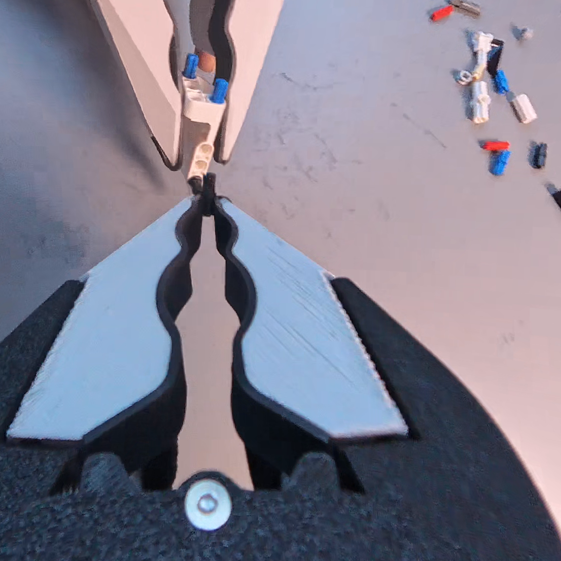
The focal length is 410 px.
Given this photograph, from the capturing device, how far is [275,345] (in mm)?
82

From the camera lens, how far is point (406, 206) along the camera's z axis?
9.44 inches

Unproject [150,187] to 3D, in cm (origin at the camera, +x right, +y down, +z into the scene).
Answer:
(-6.5, -4.7, 19.2)

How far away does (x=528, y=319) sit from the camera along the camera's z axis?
0.26 meters

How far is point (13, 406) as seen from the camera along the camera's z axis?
0.06 m

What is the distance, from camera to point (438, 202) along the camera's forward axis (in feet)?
0.81

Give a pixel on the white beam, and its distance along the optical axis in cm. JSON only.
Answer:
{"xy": [200, 119], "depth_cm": 14.5}

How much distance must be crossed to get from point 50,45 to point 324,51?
0.503 ft

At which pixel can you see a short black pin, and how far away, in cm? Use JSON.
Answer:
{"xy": [208, 185], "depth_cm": 14.8}

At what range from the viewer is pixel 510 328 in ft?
0.82

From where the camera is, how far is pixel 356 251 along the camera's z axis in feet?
0.74

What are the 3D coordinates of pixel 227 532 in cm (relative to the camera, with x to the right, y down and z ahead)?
(-0.7, 3.1, 5.3)

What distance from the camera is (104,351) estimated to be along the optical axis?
0.07 m
